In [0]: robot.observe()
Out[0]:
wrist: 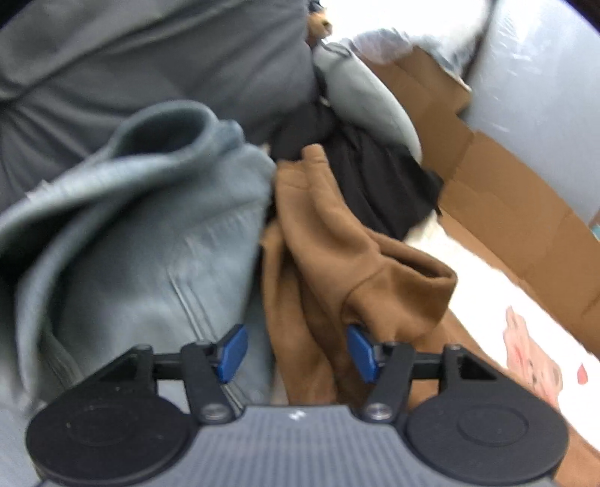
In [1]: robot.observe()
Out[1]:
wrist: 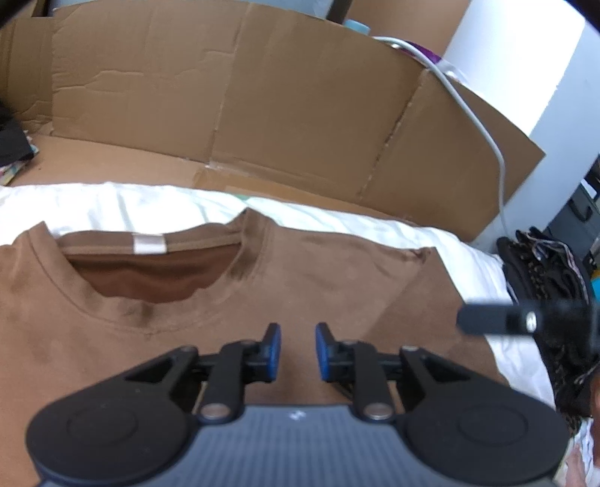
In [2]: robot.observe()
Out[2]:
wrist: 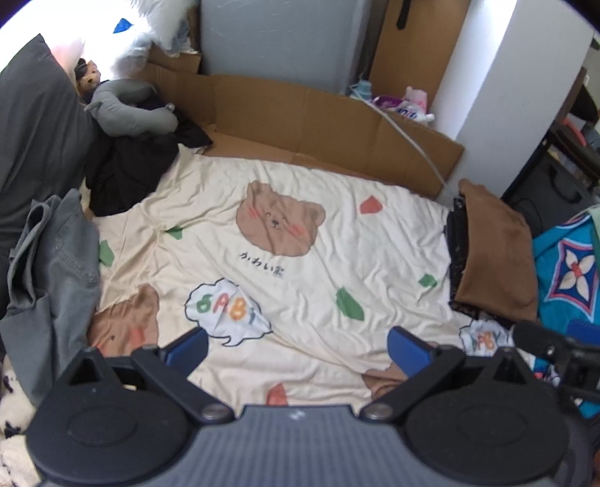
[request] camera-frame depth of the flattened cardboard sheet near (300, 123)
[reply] I'd say 71.1 cm.
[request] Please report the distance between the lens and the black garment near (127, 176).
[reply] Close to 55.7 cm.
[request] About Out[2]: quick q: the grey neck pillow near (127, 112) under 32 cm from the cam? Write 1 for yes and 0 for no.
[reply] 0
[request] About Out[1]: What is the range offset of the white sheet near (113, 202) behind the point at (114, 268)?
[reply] Approximately 4.2 cm.
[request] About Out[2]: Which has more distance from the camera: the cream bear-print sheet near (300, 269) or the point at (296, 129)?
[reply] I think the point at (296, 129).
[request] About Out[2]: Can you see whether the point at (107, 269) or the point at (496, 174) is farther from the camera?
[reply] My answer is the point at (496, 174).
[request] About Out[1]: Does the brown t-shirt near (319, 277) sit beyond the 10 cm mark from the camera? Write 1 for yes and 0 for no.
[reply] 1
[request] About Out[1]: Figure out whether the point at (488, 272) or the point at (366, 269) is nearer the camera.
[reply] Pretty sure it's the point at (366, 269).
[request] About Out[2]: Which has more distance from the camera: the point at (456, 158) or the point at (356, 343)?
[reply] The point at (456, 158) is deeper.
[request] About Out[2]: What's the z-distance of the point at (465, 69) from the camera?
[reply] I'd estimate 50.2 cm.
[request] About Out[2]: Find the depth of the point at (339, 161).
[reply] 76.4 cm from the camera.
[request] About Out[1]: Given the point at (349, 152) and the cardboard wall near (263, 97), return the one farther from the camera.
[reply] The more distant is the point at (349, 152).
